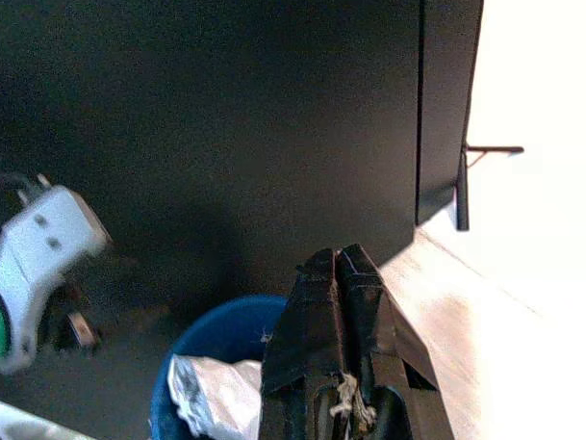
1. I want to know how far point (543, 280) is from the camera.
32.1 inches
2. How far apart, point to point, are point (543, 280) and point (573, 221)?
7.3 inches
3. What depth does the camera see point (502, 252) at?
34.4 inches
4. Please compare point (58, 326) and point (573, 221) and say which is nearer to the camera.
Point (58, 326)
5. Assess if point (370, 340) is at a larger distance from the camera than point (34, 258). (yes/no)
No
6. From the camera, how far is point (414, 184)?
32.3 inches
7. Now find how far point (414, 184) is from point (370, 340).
31.3 inches
